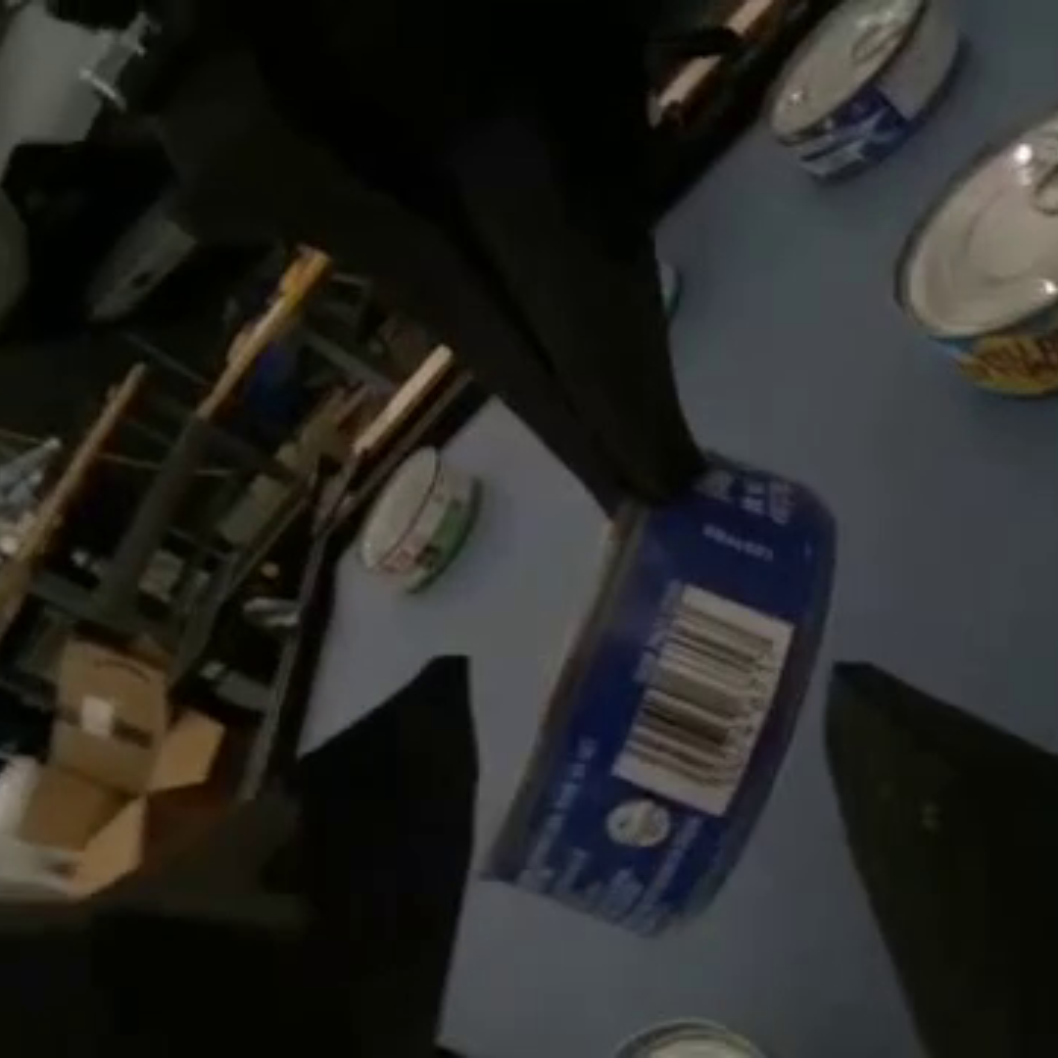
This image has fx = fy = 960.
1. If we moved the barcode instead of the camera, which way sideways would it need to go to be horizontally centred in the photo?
Left.
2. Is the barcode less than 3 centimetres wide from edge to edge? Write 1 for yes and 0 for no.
1
